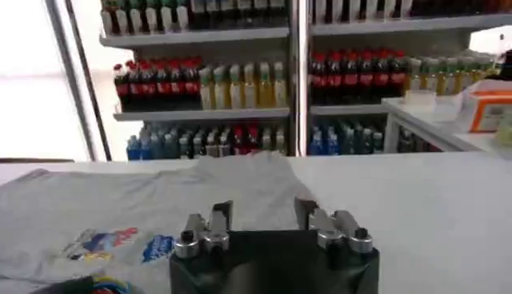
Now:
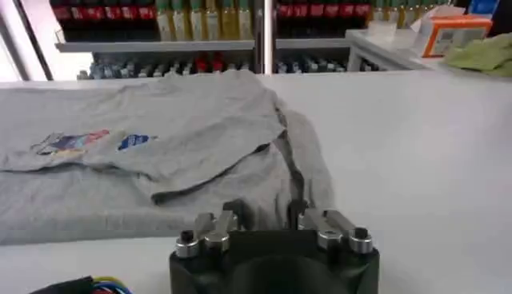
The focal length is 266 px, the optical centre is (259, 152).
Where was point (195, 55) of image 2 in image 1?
[233, 121]
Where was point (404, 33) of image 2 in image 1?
[445, 101]
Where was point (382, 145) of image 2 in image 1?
[428, 265]
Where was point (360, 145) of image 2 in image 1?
[401, 263]
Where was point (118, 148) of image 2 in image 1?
[143, 254]
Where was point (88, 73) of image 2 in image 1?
[137, 138]
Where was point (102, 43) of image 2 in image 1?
[152, 113]
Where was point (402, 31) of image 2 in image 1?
[443, 99]
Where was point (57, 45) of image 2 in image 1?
[115, 115]
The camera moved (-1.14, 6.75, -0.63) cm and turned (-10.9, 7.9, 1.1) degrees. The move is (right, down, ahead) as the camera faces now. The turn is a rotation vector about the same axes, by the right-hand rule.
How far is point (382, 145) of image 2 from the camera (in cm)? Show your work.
Same point in image 1: (428, 265)
Lens distortion: small
Corrected for the turn = (428, 265) rotated by (10.9, -7.9, -1.1) degrees = (374, 201)
Shift in y = 201 - 145 = 56 px
Pixels from centre = 201 - 152 = 49 px
Depth = (focal length × move down - pixels from centre × move ahead) / shift = (266 × 6.75 - 49 × (-0.63)) / 56 = (1795.5 - (-30.87)) / 56 = 1826.37 / 56 = 32.6 cm
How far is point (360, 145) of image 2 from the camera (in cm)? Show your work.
Same point in image 1: (401, 263)
Lens distortion: small
Corrected for the turn = (401, 263) rotated by (10.9, -7.9, -1.1) degrees = (352, 201)
Shift in y = 201 - 145 = 56 px
Pixels from centre = 201 - 152 = 49 px
Depth = (focal length × move down - pixels from centre × move ahead) / shift = (266 × 6.75 - 49 × (-0.63)) / 56 = (1795.5 - (-30.87)) / 56 = 1826.37 / 56 = 32.6 cm
